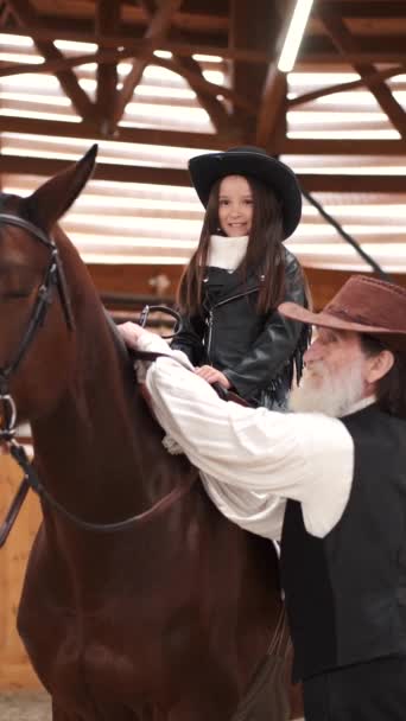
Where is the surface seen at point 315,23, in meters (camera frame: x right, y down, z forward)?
(1.19, -3.57, 20.65)

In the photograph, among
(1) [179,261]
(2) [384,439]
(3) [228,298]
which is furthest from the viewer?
(1) [179,261]

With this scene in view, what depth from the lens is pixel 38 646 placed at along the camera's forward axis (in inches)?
211

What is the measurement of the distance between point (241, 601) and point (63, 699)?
56 cm

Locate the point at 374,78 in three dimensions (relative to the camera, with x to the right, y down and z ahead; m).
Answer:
(1.68, -2.75, 19.08)

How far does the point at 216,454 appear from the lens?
16.2 feet

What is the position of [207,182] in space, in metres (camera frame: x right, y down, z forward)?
(0.01, -0.60, 6.52)

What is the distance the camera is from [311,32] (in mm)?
20980

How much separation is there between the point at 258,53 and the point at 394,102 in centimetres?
225

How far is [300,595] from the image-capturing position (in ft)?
16.0

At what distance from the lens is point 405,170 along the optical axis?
76.3ft

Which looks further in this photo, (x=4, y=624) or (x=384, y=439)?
(x=4, y=624)

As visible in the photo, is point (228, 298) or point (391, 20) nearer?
point (228, 298)

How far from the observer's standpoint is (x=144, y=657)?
506cm

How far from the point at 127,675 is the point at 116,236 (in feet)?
60.8

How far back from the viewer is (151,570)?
5.14 m

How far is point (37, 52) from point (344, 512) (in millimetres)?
16292

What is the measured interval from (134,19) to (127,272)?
3081mm

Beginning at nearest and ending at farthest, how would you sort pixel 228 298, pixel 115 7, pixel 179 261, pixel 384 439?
pixel 384 439
pixel 228 298
pixel 115 7
pixel 179 261

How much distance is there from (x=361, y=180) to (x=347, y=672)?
17.9m

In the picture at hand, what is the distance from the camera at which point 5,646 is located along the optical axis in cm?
1257

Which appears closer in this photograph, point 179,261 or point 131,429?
point 131,429

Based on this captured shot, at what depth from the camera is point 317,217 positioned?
2307cm
